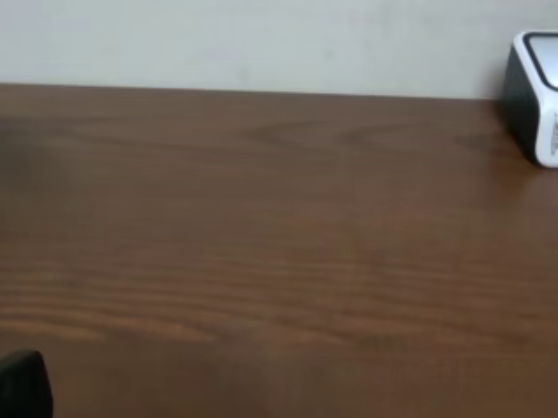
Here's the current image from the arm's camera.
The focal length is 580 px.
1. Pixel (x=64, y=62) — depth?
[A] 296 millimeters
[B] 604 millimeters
[B] 604 millimeters
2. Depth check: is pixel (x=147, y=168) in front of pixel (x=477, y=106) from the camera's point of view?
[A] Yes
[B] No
[A] Yes
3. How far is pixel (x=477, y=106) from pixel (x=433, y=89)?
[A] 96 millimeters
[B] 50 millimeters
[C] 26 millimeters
[B] 50 millimeters
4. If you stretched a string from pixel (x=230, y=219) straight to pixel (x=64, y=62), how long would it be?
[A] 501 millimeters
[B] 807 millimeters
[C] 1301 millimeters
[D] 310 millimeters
[D] 310 millimeters
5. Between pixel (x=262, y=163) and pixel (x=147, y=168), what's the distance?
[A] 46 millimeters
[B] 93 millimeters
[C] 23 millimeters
[B] 93 millimeters
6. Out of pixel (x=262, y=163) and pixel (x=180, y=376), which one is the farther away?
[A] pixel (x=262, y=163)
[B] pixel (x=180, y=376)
[A] pixel (x=262, y=163)
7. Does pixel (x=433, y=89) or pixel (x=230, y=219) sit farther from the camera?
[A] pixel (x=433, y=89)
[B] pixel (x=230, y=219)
[A] pixel (x=433, y=89)
